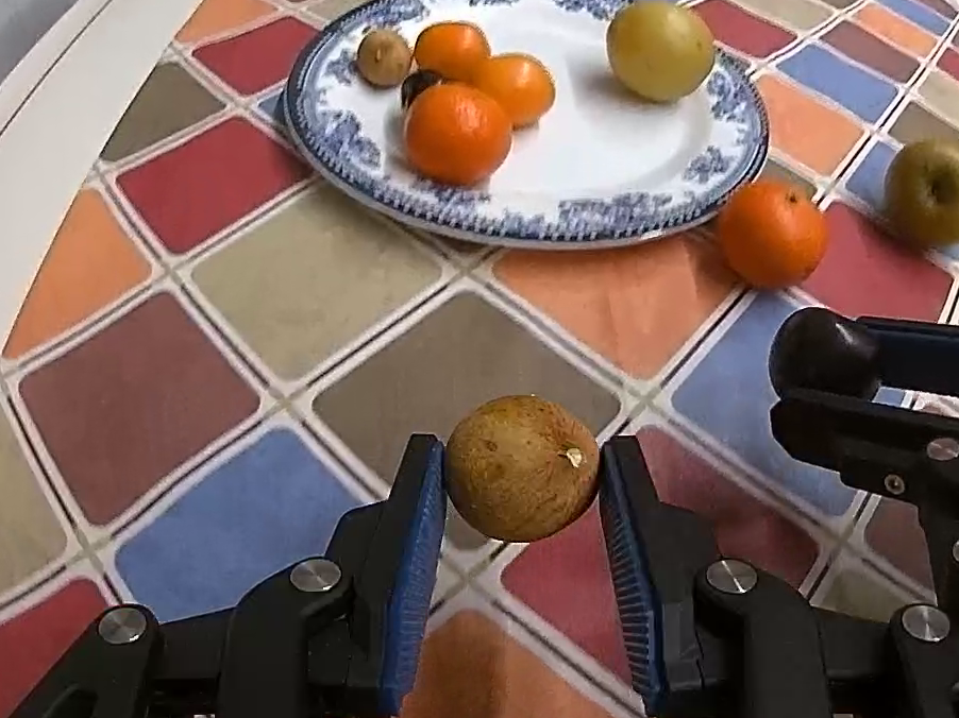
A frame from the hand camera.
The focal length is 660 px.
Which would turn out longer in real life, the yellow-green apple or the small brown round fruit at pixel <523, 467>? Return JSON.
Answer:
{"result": "yellow-green apple"}
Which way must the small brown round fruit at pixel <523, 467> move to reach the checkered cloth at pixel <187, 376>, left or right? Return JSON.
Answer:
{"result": "left"}
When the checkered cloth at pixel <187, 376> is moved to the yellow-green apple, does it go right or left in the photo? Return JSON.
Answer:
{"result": "right"}
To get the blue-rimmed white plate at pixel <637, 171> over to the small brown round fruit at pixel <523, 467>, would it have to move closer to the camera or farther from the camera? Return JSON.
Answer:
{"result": "closer"}
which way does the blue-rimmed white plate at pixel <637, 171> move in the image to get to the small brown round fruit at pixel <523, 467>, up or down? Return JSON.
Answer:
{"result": "down"}
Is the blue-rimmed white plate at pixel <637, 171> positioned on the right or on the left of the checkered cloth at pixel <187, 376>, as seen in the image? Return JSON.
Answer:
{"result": "right"}
